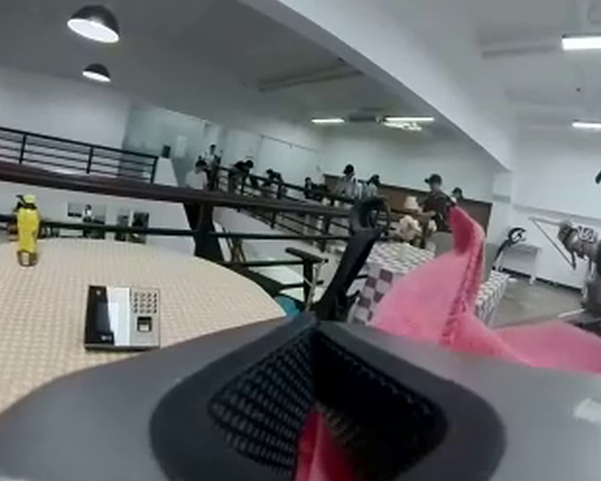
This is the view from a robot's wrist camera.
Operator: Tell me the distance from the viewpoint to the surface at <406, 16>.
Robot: Roughly 2.49 metres from the viewpoint.
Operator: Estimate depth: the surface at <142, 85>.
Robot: Roughly 6.34 metres.
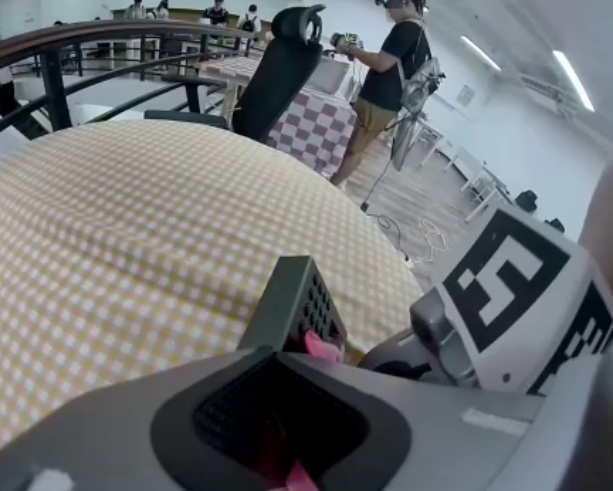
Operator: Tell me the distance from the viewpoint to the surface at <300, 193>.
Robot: Roughly 0.42 metres from the viewpoint.
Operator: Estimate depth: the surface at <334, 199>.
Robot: Roughly 0.47 metres.
